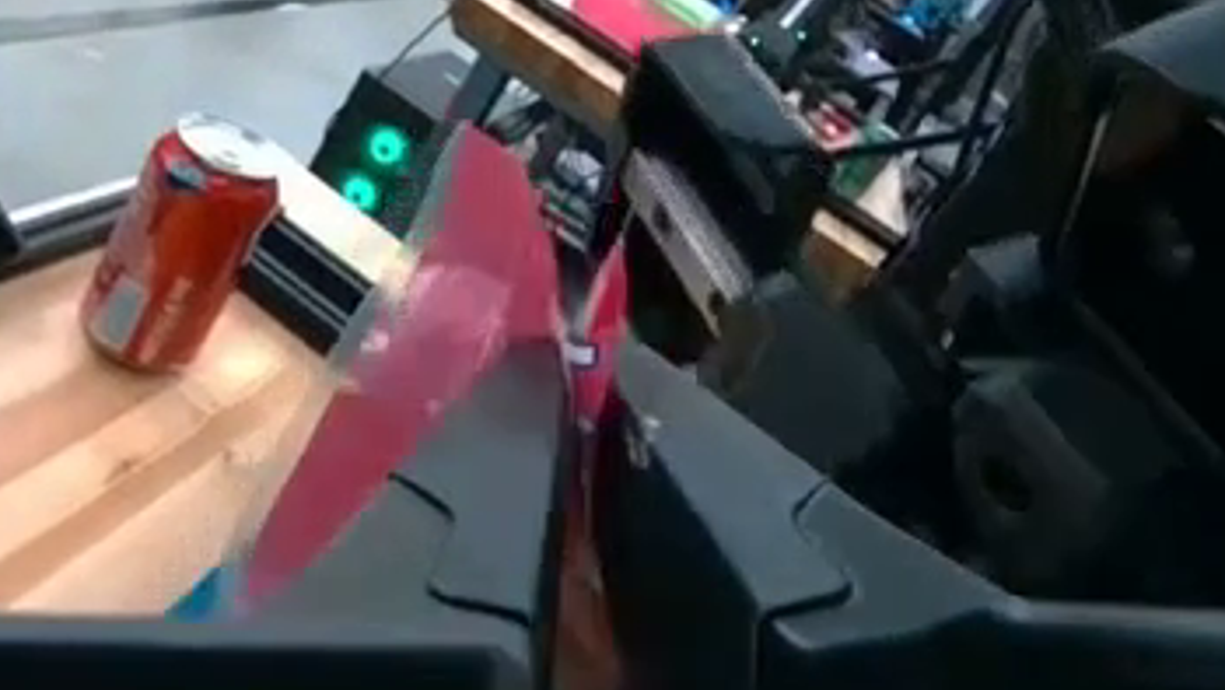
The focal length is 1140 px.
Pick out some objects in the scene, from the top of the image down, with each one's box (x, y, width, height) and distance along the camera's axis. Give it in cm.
black speaker: [312, 53, 157, 182]; 222.6 cm
red soda can: [80, 116, 204, 255]; 53.1 cm

